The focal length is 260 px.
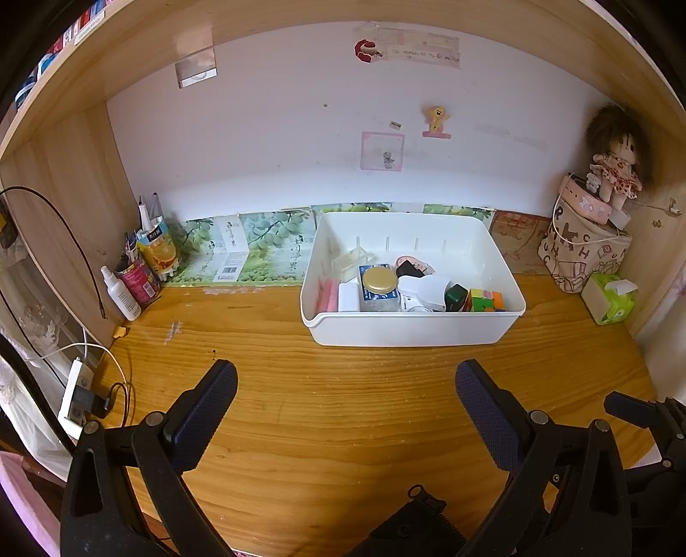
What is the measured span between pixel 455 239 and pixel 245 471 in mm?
534

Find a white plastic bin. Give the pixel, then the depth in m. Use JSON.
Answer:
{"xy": [412, 330], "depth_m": 0.330}

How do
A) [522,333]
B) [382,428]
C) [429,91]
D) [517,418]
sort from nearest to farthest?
[517,418] < [382,428] < [429,91] < [522,333]

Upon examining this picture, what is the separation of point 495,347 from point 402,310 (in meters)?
0.164

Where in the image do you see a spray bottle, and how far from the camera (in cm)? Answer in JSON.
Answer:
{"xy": [122, 296], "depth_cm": 39.2}

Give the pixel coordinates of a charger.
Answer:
(75, 394)

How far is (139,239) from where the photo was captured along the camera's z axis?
1.370 ft

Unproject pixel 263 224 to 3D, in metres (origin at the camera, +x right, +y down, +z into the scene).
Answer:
(-0.163, -0.127, 0.511)

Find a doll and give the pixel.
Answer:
[613,159]

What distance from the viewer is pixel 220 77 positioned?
0.299m

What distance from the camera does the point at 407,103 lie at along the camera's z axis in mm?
339

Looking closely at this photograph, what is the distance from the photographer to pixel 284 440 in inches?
11.07

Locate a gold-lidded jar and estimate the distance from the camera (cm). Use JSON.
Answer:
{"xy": [380, 281], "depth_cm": 40.6}

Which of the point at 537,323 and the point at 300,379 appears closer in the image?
the point at 300,379

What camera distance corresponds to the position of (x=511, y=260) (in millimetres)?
496

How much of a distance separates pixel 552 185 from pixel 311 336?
0.575m

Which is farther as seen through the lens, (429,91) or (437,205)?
(437,205)

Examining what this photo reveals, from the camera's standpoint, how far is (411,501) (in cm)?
21.7

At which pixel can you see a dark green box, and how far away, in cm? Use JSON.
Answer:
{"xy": [455, 297], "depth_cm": 38.4}

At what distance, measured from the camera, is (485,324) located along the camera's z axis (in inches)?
12.35

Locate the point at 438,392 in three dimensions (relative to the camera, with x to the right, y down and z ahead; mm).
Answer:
(127, 142, 317)

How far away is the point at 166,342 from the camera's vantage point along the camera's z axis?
1.280 feet

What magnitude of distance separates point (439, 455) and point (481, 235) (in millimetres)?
386
